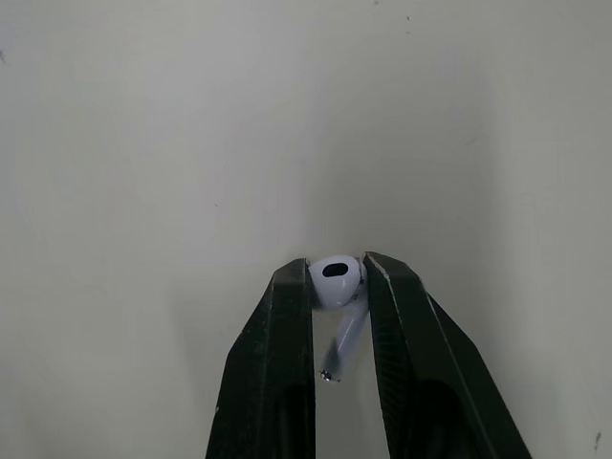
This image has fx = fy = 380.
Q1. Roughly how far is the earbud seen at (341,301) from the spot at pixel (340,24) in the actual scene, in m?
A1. 0.070 m.

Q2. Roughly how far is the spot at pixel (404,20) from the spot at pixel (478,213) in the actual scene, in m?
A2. 0.055 m.

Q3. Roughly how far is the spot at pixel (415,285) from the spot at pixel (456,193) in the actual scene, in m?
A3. 0.039 m.

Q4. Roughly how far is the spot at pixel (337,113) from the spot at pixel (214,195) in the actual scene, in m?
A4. 0.040 m.

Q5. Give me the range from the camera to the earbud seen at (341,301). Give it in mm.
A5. 91 mm.

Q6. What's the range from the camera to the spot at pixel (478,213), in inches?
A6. 4.1 in.

